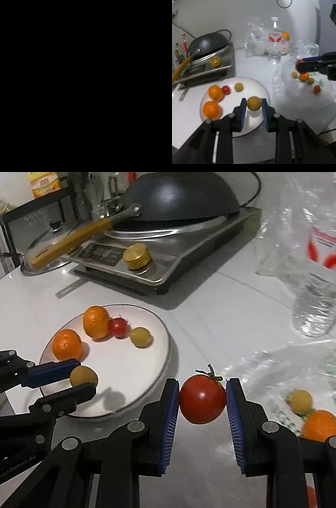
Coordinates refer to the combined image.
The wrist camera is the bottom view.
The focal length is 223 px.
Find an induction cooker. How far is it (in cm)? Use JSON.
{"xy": [169, 260], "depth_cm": 31.2}
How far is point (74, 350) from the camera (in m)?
0.246
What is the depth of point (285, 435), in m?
0.071
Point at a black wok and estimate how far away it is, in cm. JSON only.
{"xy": [183, 195], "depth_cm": 39.0}
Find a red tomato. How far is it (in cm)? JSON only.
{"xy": [202, 399], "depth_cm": 11.1}
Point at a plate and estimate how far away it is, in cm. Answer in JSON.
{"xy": [151, 364], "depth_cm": 25.5}
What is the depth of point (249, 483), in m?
0.160
